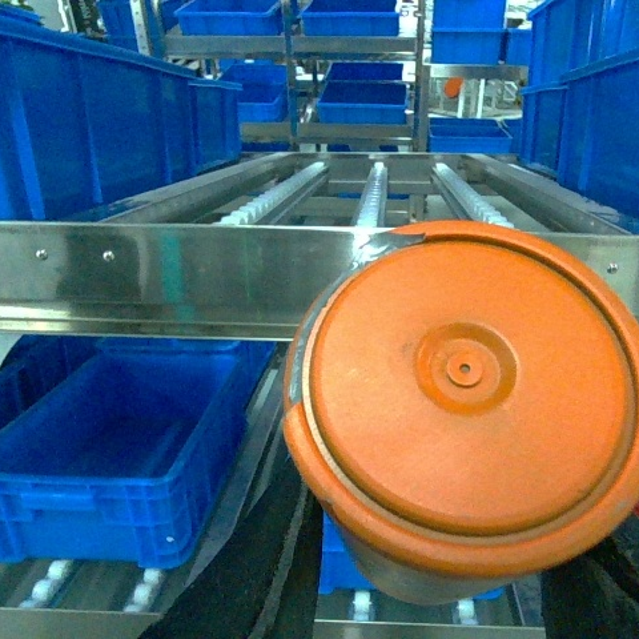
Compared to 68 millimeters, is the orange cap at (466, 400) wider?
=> no
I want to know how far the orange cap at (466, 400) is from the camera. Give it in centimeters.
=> about 6.5 centimeters
